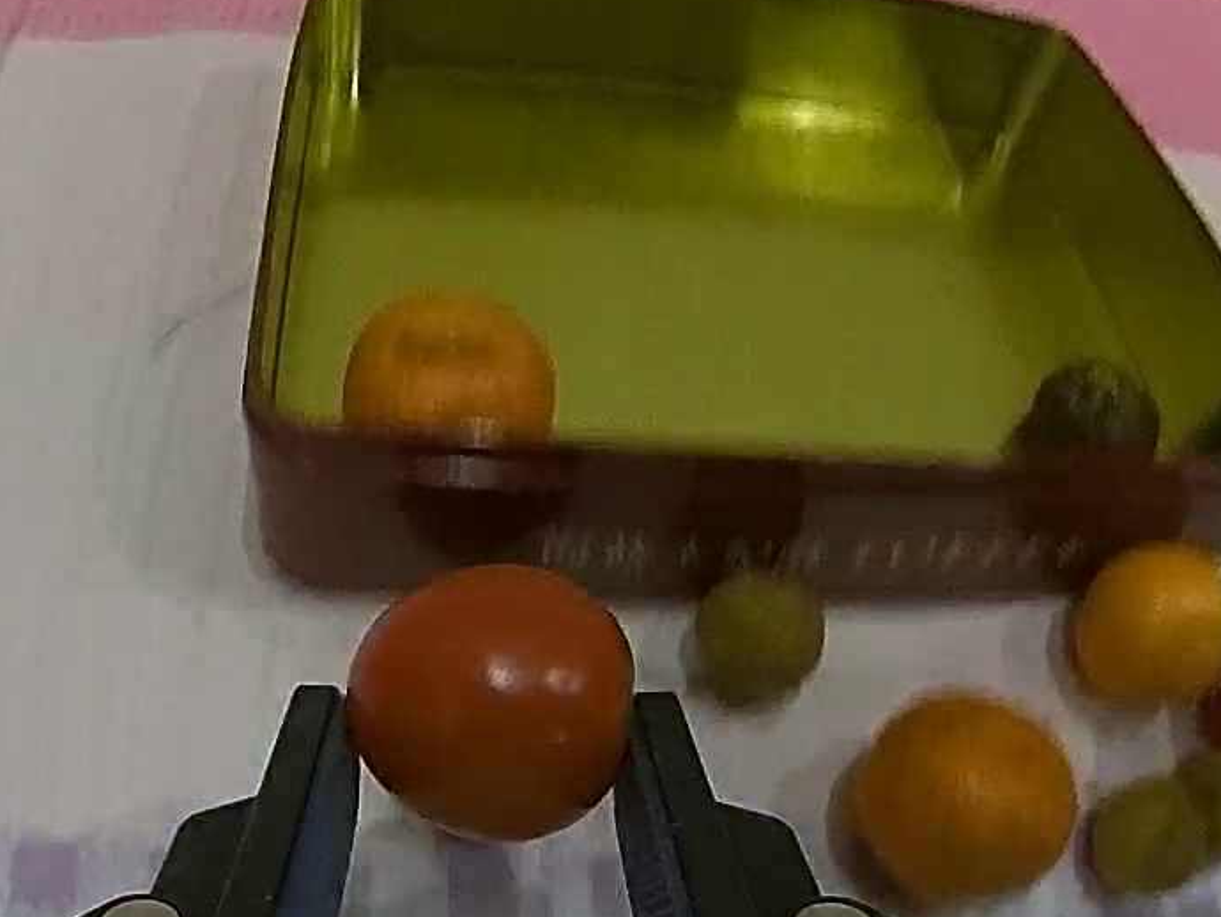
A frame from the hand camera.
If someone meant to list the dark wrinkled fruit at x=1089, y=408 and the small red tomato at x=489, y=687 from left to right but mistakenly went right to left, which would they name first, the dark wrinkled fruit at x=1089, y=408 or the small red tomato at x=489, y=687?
the dark wrinkled fruit
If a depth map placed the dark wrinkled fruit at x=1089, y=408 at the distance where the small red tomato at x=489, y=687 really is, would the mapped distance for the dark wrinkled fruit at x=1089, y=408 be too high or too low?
too low
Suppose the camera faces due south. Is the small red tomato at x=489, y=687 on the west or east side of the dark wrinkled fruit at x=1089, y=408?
east
